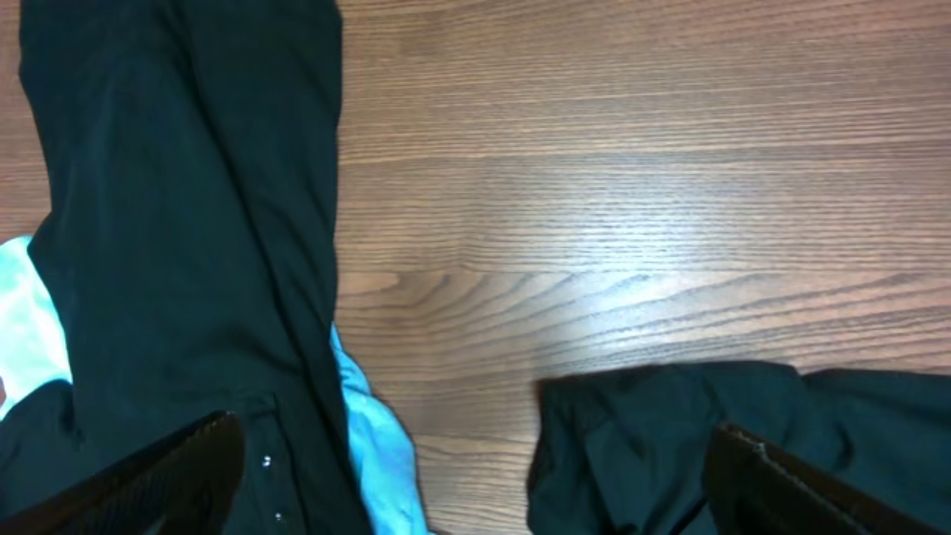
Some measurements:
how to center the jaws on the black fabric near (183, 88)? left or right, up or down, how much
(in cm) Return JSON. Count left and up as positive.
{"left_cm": 22.8, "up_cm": 3.5}
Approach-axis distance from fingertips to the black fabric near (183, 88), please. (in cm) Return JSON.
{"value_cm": 32.2}
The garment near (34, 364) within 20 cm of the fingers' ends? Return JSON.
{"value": false}
